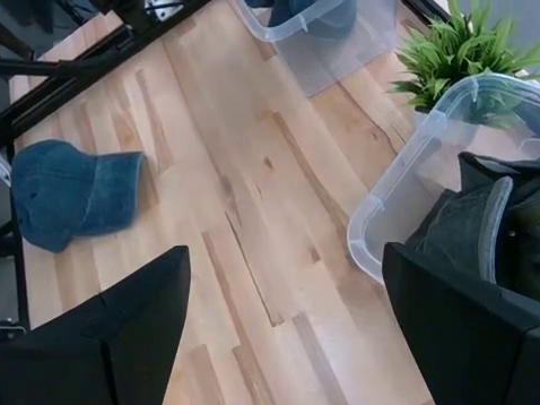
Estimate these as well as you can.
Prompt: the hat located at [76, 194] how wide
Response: 18.7 cm.

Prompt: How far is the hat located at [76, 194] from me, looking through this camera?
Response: 53.6 cm.

